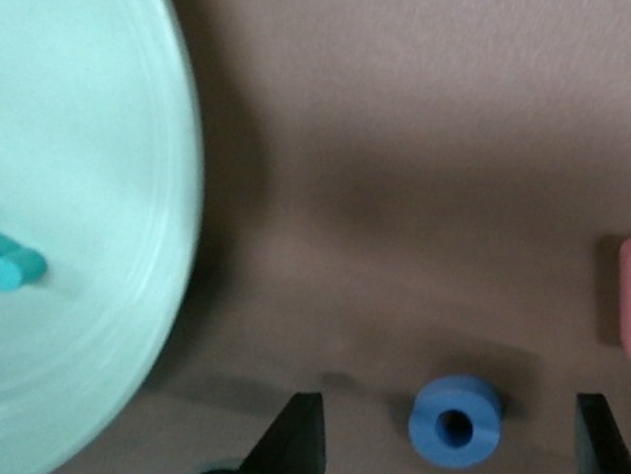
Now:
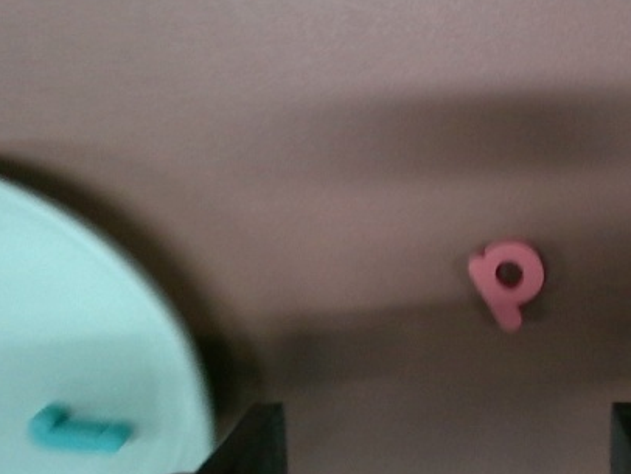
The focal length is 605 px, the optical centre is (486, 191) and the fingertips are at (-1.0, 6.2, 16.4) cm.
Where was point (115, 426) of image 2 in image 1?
[25, 255]
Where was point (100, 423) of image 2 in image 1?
[5, 241]
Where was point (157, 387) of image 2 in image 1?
[113, 227]
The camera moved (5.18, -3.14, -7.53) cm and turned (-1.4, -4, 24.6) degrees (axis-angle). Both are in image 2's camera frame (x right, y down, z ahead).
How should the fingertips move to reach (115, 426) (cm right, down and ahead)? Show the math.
In image 1: (25, 255)
Lens distortion: too large to triangulate
Estimated depth ≈ 23.3 cm
Right of the camera ≈ -14.5 cm
Down from the camera ≈ 9.2 cm
From the fingertips = (right, down, depth) - fingertips = (-14.5, 9.2, 23.3) - (-1.0, 6.2, 16.4) = (-13.5, 3.0, 6.9) cm
Between the fingers? no
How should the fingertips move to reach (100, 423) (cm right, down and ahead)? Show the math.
In image 1: (5, 241)
Lens distortion: too large to triangulate
Estimated depth ≈ 23.4 cm
Right of the camera ≈ -15.2 cm
Down from the camera ≈ 9.1 cm
From the fingertips = (right, down, depth) - fingertips = (-15.2, 9.1, 23.4) - (-1.0, 6.2, 16.4) = (-14.2, 2.9, 7.0) cm
Between the fingers? no
